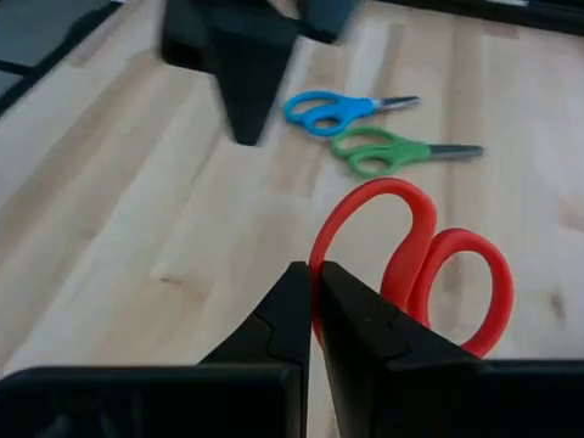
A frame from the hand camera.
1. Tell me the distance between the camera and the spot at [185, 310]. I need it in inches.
9.4 inches
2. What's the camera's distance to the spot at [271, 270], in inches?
10.2 inches
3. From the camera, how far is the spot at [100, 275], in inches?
9.8 inches
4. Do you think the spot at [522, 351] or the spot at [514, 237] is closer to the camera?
the spot at [522, 351]
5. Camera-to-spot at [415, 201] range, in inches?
4.2 inches
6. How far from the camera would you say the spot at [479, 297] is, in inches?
10.1 inches
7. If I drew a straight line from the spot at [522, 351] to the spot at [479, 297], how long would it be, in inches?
1.5 inches
